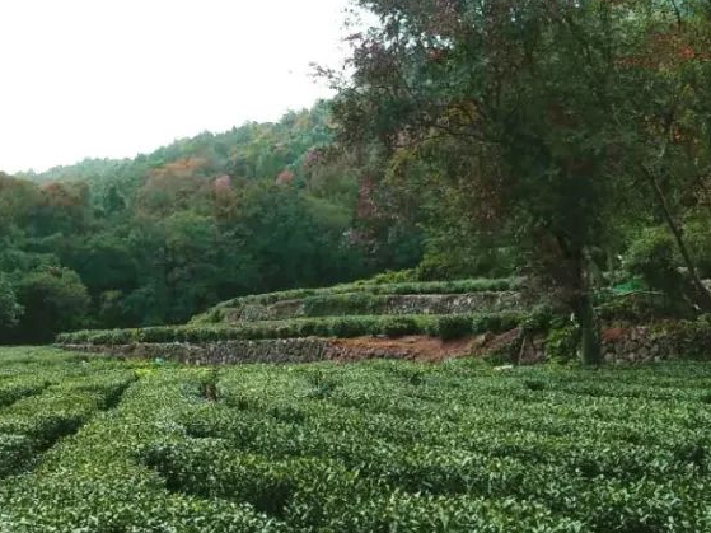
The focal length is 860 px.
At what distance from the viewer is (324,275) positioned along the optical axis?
56.4 metres

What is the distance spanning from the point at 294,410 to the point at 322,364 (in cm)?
1046

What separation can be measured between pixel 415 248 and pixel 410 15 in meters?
35.3

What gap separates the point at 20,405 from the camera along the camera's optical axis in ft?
36.5

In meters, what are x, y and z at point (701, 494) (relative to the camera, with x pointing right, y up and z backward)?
(1.99, -1.33, -5.27)

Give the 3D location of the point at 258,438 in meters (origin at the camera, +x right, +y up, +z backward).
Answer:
(-0.86, -1.53, -7.56)

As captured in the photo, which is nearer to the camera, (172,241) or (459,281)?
(459,281)

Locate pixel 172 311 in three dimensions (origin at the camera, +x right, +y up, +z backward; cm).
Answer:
(-1164, -282, -5343)

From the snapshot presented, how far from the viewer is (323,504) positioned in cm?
501

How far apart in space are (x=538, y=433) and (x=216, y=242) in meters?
47.2

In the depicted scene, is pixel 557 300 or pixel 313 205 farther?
pixel 313 205

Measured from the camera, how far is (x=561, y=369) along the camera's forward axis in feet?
56.4

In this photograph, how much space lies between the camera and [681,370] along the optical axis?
16038 millimetres

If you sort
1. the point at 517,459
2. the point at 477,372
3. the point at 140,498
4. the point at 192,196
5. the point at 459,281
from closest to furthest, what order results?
1. the point at 140,498
2. the point at 517,459
3. the point at 477,372
4. the point at 459,281
5. the point at 192,196

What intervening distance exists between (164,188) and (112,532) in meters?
66.5

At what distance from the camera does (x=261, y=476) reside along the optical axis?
5763 mm

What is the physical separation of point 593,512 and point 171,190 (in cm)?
6518

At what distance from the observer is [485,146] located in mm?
16704

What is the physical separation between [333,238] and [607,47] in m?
38.1

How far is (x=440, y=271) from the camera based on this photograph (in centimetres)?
4064

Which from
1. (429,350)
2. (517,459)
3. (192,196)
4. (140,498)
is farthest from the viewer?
(192,196)

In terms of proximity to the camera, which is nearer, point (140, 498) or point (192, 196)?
point (140, 498)

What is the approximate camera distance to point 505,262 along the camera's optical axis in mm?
17960
